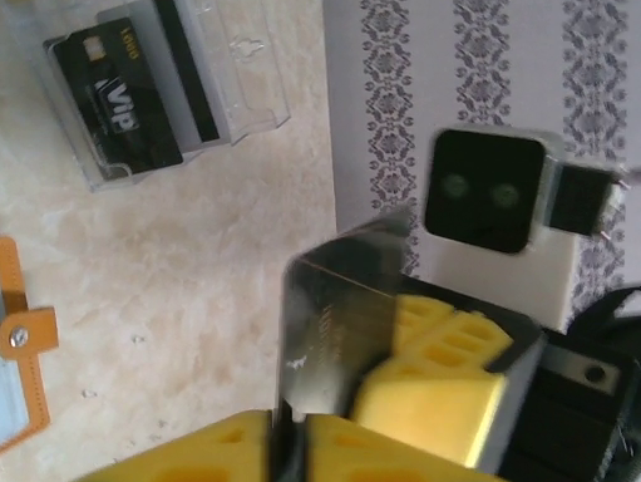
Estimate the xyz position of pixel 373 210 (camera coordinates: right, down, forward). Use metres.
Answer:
(0.080, -0.047, 0.774)

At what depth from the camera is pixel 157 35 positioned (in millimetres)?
272

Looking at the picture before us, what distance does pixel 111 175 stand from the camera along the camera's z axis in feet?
0.99

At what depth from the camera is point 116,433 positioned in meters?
0.31

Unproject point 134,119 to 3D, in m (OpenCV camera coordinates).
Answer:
(-0.110, -0.072, 0.286)

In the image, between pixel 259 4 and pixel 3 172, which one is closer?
pixel 3 172

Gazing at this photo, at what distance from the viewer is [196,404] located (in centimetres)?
39.0

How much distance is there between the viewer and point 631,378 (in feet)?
0.54

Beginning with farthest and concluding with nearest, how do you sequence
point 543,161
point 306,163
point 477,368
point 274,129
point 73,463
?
1. point 306,163
2. point 274,129
3. point 73,463
4. point 543,161
5. point 477,368

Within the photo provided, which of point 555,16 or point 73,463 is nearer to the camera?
point 73,463

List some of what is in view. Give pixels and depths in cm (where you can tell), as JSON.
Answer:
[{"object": "clear tray", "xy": [243, 77]}, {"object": "credit card", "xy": [331, 315], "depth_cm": 9.3}, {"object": "card holder", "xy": [28, 328], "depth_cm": 22.4}]

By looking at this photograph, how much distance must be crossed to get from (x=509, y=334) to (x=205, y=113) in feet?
0.73

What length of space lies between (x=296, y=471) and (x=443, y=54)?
0.73 m

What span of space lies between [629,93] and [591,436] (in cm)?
62.0

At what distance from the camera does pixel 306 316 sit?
0.09m

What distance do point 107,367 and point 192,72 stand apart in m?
0.19

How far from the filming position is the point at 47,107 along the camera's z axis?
0.878 ft

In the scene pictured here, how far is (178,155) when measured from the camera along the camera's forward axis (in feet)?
0.98
